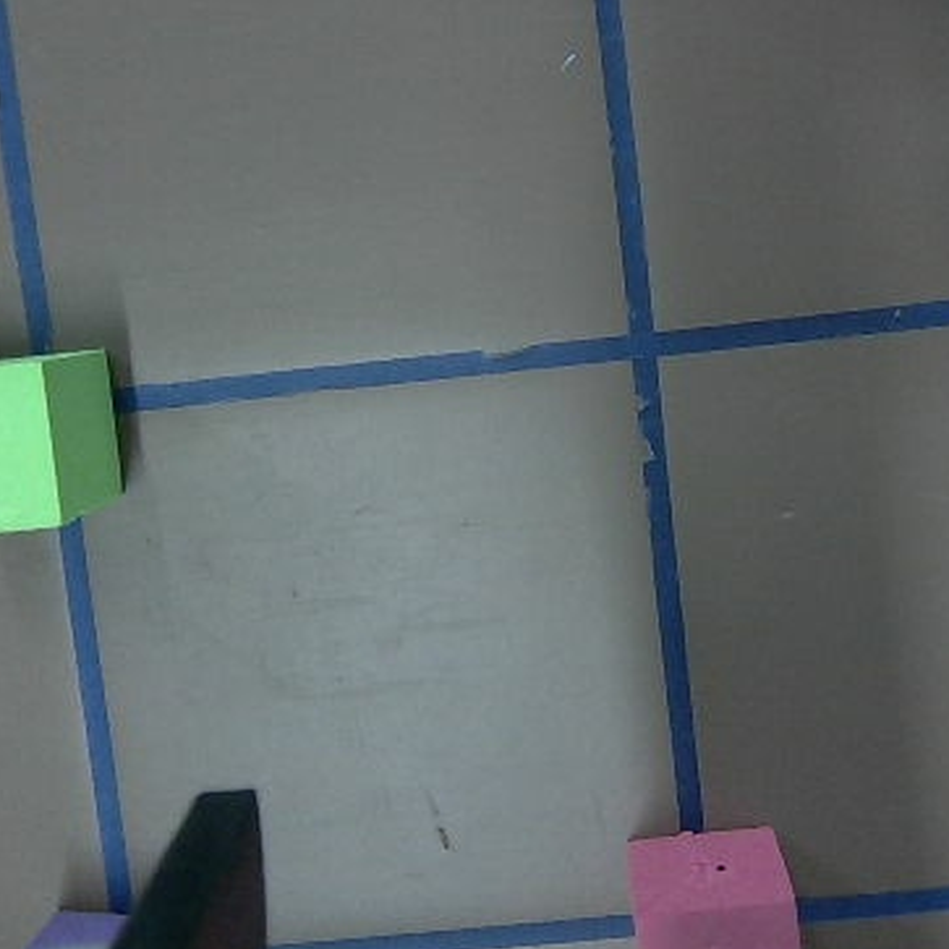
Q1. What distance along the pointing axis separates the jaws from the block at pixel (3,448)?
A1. I'd say 26.9 centimetres.

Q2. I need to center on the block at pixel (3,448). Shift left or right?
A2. Left, I think.

